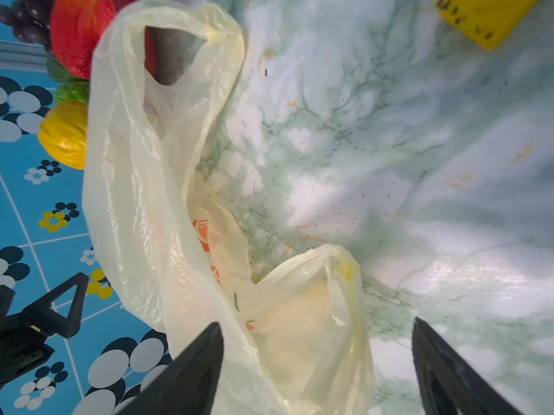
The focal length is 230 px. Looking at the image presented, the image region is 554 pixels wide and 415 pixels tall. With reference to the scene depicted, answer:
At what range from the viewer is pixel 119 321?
2.303 feet

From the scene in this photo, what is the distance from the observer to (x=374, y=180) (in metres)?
0.14

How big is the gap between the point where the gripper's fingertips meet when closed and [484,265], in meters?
0.10

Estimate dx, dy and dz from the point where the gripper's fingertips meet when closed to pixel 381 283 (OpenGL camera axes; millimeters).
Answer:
(59, -3, -62)

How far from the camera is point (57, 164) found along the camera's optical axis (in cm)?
67.5

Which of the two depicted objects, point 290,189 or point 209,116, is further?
point 209,116

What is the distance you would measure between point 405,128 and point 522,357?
0.427 feet

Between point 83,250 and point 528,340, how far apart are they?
837 mm

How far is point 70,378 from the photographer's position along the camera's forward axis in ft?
2.10

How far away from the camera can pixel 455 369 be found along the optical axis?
0.06 m

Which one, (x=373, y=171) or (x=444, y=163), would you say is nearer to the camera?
(x=444, y=163)

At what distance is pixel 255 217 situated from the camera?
248mm

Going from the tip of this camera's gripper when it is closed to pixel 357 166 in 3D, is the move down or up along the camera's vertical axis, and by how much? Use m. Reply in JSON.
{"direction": "up", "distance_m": 0.073}

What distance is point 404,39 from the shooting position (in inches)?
4.20

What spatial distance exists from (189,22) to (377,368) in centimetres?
28.8

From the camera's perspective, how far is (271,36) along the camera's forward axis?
6.69 inches

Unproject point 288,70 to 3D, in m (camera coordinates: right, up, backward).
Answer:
(0.010, 0.093, -0.167)

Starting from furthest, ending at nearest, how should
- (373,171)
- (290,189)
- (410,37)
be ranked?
(290,189)
(373,171)
(410,37)

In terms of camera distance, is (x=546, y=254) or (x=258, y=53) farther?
(x=258, y=53)

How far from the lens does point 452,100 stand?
9.8 cm

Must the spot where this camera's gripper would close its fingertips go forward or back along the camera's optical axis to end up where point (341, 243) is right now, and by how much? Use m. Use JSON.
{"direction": "forward", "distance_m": 0.079}

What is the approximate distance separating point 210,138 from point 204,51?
8.0cm

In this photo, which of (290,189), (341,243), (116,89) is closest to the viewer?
(341,243)

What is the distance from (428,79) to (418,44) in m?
0.02

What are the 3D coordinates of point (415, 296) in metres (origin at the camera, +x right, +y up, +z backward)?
(0.090, -0.055, -0.139)

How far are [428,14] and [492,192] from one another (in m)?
0.09

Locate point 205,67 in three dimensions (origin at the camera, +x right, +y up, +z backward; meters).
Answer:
(-0.062, 0.119, -0.222)
